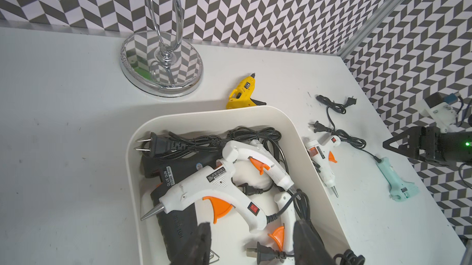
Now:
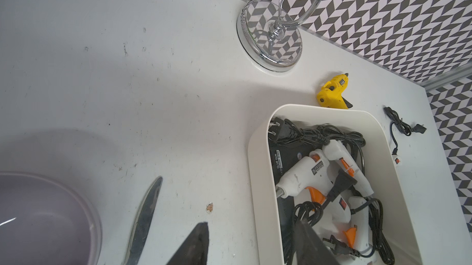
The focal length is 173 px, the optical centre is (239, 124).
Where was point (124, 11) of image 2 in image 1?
out of view
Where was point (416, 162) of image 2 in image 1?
[348, 128]
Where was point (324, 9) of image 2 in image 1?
[216, 20]
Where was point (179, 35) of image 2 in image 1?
[44, 98]
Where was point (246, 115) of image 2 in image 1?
hidden
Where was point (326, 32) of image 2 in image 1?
[230, 38]
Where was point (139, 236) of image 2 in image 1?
out of view
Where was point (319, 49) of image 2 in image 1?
[224, 57]
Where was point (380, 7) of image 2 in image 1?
[264, 5]
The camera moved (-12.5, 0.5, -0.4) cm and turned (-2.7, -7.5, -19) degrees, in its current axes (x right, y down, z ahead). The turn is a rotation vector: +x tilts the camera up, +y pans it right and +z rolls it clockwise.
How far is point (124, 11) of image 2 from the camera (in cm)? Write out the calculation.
Match in image 1: out of view, so can't triangulate
Depth by eye ≈ 26.6 cm
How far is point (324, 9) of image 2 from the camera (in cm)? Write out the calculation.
Match in image 1: (216, 20)
Lens distortion: small, but non-square pixels can throw off triangulation
Depth by eye ≈ 42.0 cm
